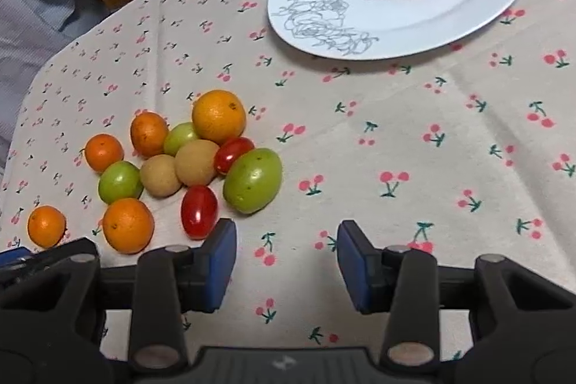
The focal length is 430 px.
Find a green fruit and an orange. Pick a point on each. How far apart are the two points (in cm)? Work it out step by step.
Green fruit: at (255, 176), depth ≈ 22.0 cm
Orange: at (126, 220), depth ≈ 24.0 cm
Gap across the image ≈ 8.4 cm
Depth gap = 24.0 - 22.0 = 2.0 cm
Total distance = √(gap across the image² + depth gap²) = √(8.4² + 2.0²) = 8.6 cm
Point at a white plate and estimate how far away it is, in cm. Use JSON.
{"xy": [322, 6], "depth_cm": 31.1}
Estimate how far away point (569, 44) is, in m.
0.199
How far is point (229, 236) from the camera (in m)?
0.129
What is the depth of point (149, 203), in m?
0.272
